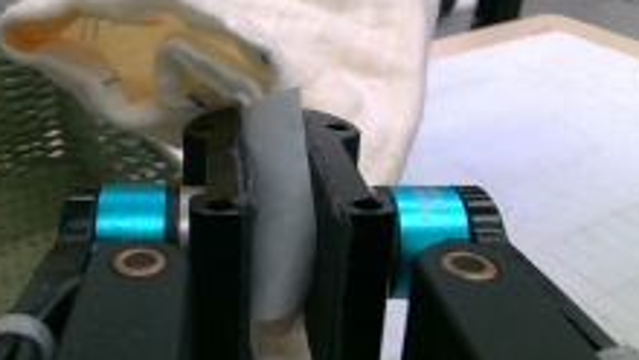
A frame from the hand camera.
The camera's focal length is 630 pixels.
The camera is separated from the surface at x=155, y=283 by 7 centimeters.
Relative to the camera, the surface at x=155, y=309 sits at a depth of 6 centimeters.
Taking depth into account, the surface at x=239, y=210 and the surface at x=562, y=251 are 41 centimeters apart.
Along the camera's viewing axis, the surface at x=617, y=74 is 71 centimeters out.
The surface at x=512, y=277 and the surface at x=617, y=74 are 70 centimeters apart.
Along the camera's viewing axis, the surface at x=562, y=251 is 46 centimeters out.
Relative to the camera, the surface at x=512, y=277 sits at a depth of 7 centimeters.
